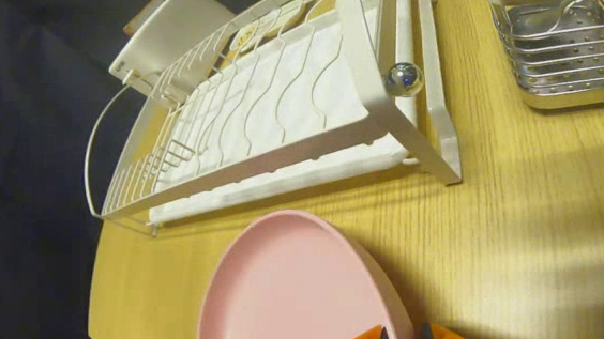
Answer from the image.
[request] Which is farther out, the spot at pixel [278, 299] or the white dish rack at [280, 103]?
A. the spot at pixel [278, 299] B. the white dish rack at [280, 103]
[reply] B
[request] The pink plate at [285, 311] vs the white box at [167, 39], which is nearer the lens?
A. the pink plate B. the white box
[reply] A
[request] How far into the scene is the spot at pixel [590, 72], counting from the camera?
A. 13 centimeters B. 9 centimeters
[reply] A
